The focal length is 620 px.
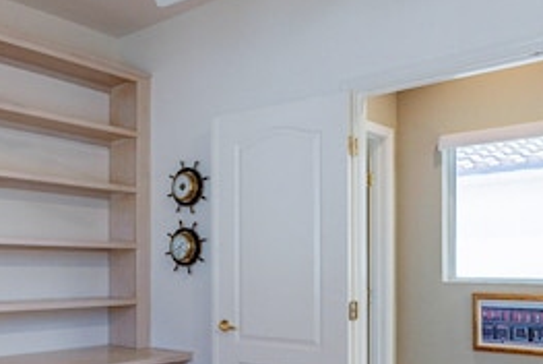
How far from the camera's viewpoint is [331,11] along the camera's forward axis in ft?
10.8

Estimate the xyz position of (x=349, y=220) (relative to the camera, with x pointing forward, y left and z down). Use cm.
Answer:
(304, -36, 20)

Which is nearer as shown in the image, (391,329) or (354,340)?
(354,340)

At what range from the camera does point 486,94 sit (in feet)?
13.4

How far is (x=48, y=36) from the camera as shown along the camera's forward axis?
3779mm

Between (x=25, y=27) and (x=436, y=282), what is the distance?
2.99 m

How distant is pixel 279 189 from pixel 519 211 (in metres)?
1.59

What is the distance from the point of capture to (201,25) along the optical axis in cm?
383

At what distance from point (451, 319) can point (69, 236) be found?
2.46 m

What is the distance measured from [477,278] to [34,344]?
2.74 m

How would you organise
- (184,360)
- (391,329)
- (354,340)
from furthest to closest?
(391,329)
(184,360)
(354,340)

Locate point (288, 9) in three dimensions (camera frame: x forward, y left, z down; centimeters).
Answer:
(346, -6, -89)

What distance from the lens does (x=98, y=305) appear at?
3.54 metres

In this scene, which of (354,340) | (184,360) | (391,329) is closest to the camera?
(354,340)

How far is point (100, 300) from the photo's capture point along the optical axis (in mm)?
3559

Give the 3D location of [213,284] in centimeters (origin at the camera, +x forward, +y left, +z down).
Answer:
(340, 33, 58)

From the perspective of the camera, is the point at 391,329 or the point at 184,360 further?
the point at 391,329

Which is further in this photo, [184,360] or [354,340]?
[184,360]

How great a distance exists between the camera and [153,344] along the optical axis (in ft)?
12.5

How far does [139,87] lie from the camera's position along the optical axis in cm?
397

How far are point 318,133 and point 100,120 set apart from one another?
1.59m

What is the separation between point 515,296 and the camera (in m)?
3.81

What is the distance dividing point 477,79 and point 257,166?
63.8 inches
